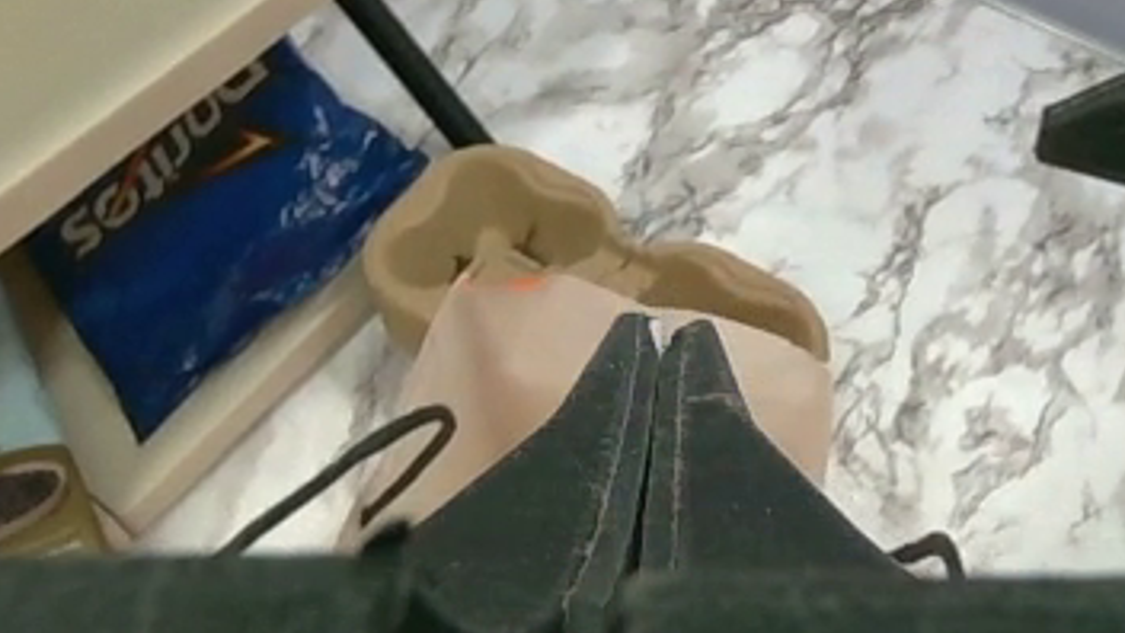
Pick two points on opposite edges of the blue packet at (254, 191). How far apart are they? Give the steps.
Physical size ≈ 16.5 cm
Edge pixels: (83, 341), (350, 108)
Apparent size = √((350 − 83)² + (341 − 108)²) = 354 px
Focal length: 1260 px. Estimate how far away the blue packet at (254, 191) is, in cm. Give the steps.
Depth = focal length × physical size / apparent size = 1260 × 16.5 / 354 = 58.7 cm
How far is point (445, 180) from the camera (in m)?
0.60
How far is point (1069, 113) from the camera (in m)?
0.28
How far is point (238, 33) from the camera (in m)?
0.46
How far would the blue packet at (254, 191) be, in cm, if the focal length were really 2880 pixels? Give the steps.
Depth = focal length × physical size / apparent size = 2880 × 16.5 / 354 = 134.2 cm
